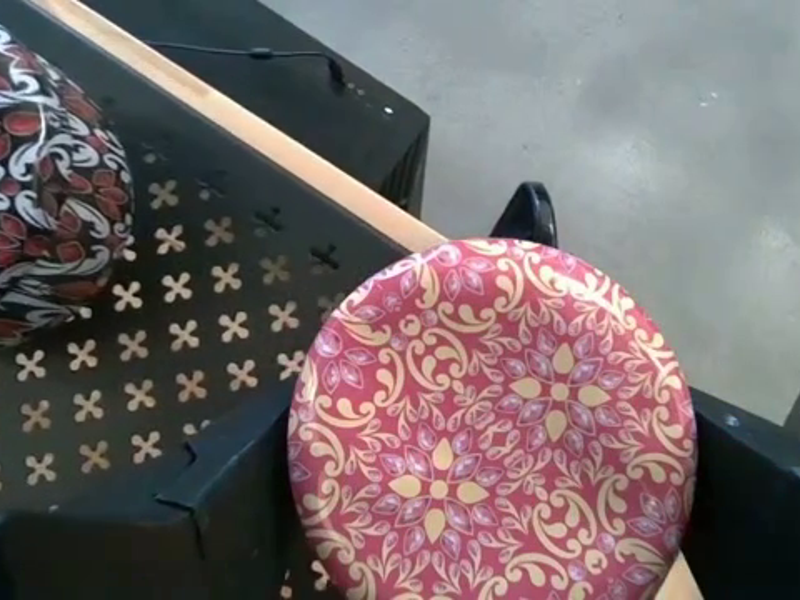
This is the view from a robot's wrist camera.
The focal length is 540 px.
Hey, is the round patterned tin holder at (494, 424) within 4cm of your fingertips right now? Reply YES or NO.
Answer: YES.
